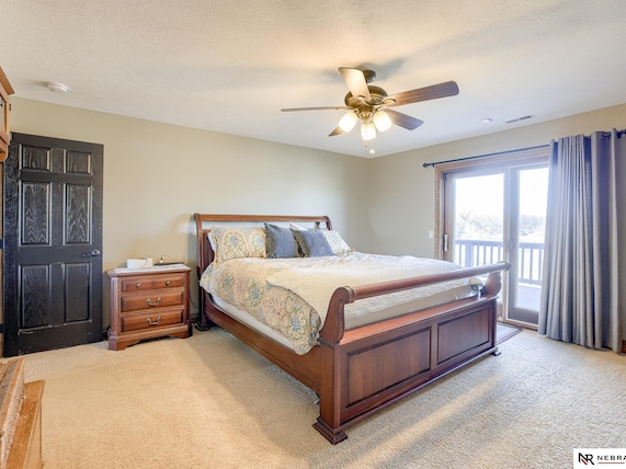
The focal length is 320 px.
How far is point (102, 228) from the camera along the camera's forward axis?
3.42m

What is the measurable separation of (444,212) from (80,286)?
4.88m

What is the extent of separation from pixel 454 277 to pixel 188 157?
11.1ft

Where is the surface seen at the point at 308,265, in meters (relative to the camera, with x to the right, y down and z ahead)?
(-0.05, 0.31, 3.17)

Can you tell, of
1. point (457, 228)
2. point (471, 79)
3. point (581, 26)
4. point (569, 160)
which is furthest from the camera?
point (457, 228)

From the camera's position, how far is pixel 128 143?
11.8 ft

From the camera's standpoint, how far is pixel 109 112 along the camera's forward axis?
3469mm

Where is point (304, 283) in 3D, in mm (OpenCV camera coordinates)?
(-65, 340, 2206)

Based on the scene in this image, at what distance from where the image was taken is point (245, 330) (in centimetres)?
292

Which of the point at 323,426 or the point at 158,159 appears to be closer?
the point at 323,426

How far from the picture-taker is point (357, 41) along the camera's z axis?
84.5 inches

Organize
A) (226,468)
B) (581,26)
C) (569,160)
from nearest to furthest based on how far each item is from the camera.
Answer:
(226,468), (581,26), (569,160)

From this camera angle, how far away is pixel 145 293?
3321 mm

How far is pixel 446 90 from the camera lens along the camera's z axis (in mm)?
2186

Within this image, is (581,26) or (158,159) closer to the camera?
(581,26)

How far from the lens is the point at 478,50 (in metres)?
2.32

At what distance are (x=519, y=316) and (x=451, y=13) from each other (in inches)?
151

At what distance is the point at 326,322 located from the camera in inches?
77.1

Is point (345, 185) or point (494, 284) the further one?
point (345, 185)

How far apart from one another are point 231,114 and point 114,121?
135 centimetres

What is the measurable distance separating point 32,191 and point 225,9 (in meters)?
2.69

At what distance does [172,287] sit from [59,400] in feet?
4.66

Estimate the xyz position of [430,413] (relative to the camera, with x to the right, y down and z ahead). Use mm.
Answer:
(807, 1238, 2214)
